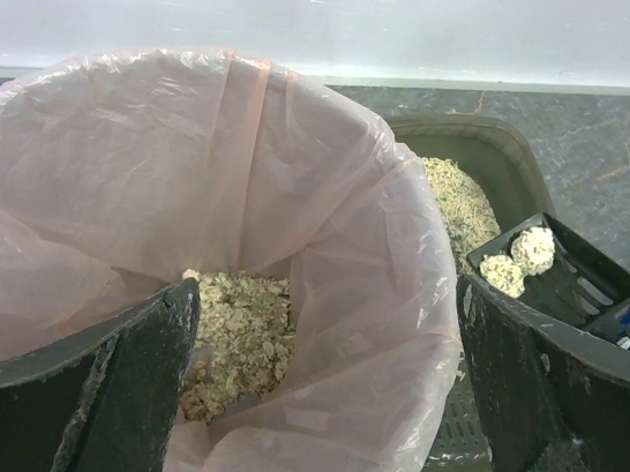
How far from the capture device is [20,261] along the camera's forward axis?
20.7 centimetres

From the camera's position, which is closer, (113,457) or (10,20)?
(113,457)

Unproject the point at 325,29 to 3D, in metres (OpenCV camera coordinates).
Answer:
(0.014, -0.270, 0.586)

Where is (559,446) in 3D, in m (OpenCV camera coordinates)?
(0.045, 0.039, 0.081)

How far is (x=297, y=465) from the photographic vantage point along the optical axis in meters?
0.196

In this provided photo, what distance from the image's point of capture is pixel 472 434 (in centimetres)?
36.8

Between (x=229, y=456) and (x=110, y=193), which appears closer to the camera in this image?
(x=229, y=456)

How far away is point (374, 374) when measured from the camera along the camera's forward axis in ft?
0.707

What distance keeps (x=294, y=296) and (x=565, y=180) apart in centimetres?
45.8

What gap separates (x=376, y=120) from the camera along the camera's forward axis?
0.240 meters

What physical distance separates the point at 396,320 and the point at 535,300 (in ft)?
0.749

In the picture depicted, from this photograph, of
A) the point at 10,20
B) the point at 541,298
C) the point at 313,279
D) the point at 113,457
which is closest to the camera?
the point at 113,457

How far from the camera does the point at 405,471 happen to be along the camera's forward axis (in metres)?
0.163

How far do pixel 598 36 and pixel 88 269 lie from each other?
29.55 inches

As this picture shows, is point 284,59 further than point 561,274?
Yes

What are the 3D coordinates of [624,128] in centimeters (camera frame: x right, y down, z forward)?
(49.0, -17.0, 68.8)

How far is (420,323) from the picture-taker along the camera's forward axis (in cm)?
20.2

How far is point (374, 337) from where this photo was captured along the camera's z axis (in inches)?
9.59

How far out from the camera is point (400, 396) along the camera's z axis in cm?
18.6

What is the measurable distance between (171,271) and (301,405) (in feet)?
0.702

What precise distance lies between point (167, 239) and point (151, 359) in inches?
10.85

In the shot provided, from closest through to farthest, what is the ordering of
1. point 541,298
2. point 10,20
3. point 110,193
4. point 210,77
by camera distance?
point 210,77
point 110,193
point 541,298
point 10,20

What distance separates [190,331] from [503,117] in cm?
63.7
